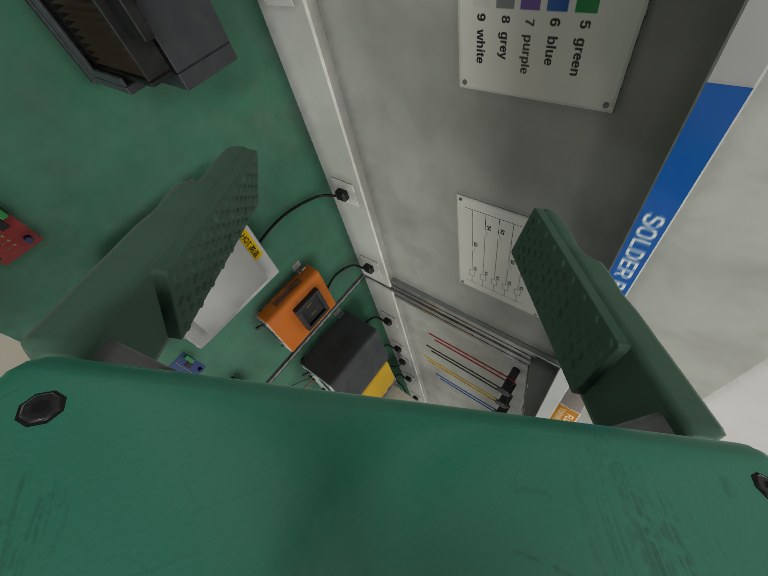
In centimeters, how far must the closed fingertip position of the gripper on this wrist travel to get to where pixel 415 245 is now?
85.7

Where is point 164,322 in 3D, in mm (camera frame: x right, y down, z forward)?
(-52, 8, 86)

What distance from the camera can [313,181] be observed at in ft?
3.11

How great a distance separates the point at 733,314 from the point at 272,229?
0.90m

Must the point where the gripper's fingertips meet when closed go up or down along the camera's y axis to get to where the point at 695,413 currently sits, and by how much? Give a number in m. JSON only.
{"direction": "down", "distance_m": 0.058}

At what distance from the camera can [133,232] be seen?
8.3cm

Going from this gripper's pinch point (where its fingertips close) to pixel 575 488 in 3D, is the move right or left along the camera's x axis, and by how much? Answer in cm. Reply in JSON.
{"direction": "right", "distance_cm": 1.9}

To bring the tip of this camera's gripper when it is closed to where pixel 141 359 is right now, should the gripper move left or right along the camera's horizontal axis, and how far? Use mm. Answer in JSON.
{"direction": "left", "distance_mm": 47}

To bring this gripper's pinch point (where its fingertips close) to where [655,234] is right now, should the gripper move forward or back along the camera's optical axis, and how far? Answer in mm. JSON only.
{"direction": "forward", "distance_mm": 106}

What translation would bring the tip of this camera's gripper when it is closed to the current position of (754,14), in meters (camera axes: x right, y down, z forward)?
(0.148, -0.081, 0.008)

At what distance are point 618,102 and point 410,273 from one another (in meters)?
0.74

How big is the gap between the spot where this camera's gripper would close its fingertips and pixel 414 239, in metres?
0.84

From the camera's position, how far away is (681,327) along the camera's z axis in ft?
2.10

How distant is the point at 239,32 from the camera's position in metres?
0.66

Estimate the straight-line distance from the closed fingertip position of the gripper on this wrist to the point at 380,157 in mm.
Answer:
712

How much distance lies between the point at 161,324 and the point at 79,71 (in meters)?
0.65

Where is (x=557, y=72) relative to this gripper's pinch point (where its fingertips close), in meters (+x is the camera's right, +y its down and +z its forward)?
(0.213, -0.239, 0.317)

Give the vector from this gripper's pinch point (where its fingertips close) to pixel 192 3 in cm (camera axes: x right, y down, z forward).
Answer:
(-21.6, -28.2, 26.1)

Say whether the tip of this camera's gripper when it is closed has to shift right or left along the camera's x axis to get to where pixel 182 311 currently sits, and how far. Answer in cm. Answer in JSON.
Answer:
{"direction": "left", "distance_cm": 5.3}

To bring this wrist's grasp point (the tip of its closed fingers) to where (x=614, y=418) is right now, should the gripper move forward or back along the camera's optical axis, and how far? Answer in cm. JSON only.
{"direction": "back", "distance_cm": 5.1}
